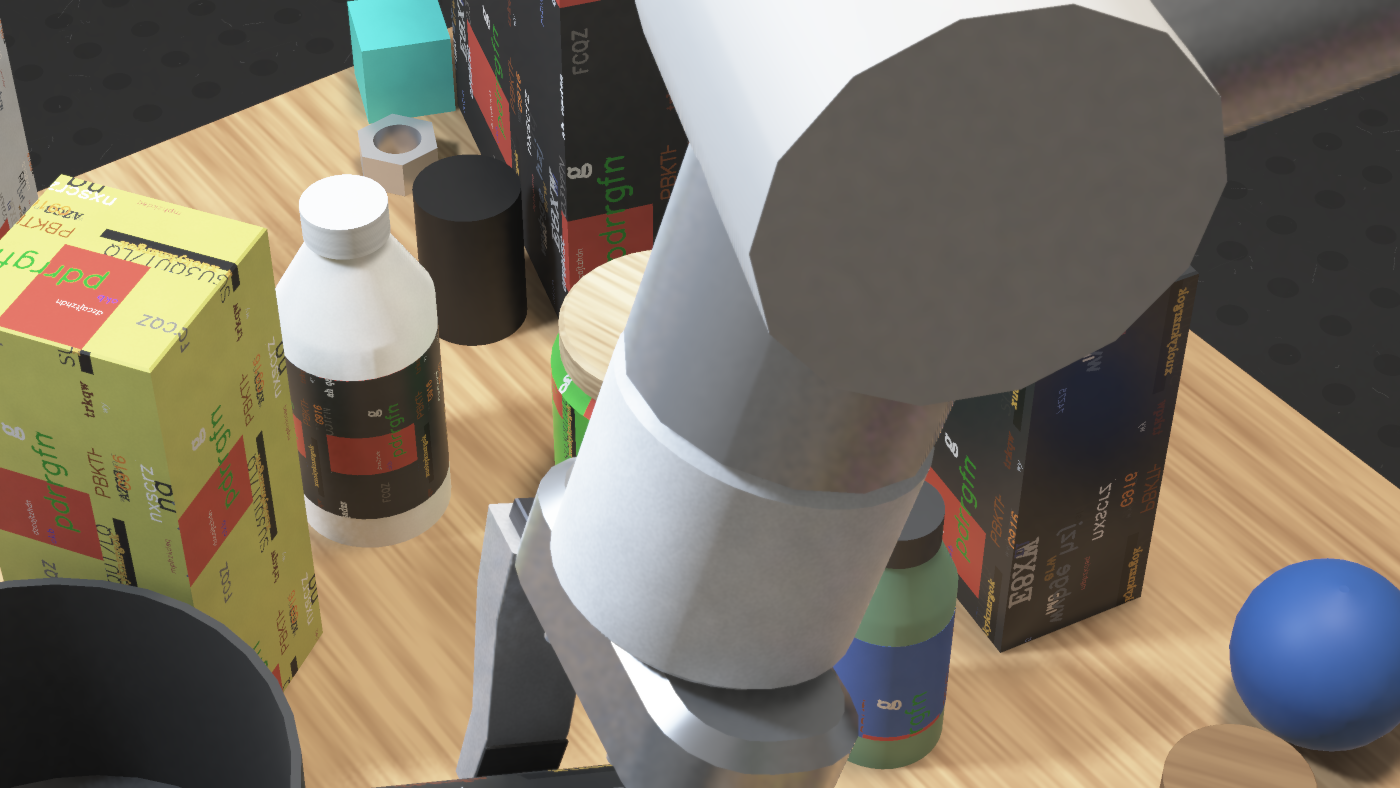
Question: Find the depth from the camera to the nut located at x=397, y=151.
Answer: 1.120 meters.

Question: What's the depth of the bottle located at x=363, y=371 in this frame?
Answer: 0.891 meters.

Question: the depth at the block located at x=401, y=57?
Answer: 1.120 meters.

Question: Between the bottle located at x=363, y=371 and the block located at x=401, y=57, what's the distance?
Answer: 0.268 meters.

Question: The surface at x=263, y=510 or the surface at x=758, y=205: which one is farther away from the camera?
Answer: The surface at x=263, y=510.

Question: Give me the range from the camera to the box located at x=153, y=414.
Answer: 0.755 meters.

